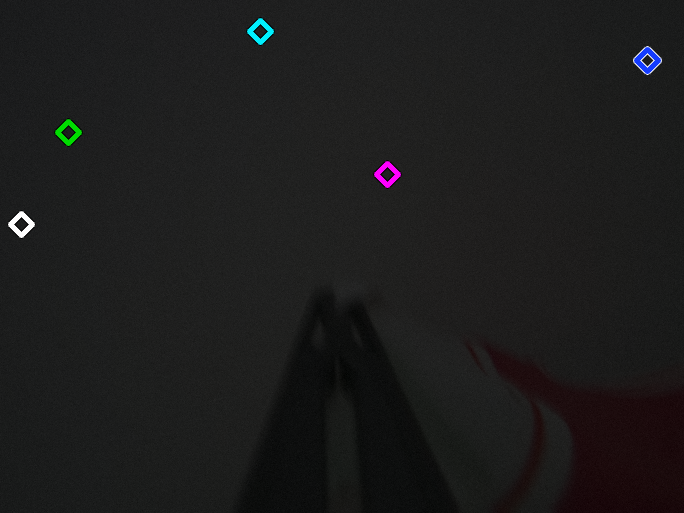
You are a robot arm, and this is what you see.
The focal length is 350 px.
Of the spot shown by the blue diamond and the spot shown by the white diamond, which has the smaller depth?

the spot shown by the white diamond

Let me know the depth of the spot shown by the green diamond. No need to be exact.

32 cm

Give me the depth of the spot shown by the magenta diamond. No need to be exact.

37 cm

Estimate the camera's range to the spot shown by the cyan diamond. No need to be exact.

34 cm

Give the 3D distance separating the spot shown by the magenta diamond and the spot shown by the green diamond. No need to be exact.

32 cm

